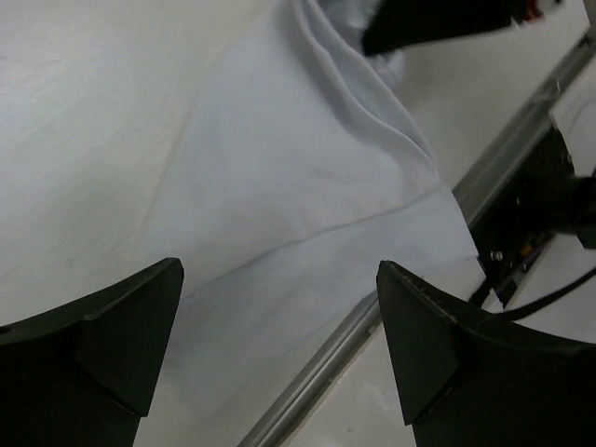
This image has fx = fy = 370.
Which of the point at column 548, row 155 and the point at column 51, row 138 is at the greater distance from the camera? The point at column 548, row 155.
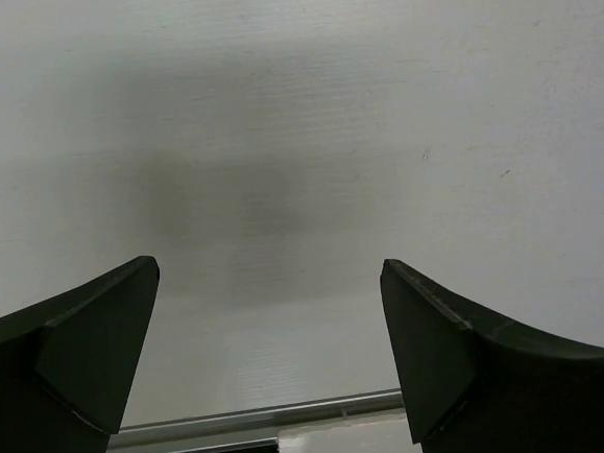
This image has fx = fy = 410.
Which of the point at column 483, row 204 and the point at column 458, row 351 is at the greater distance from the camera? The point at column 483, row 204.
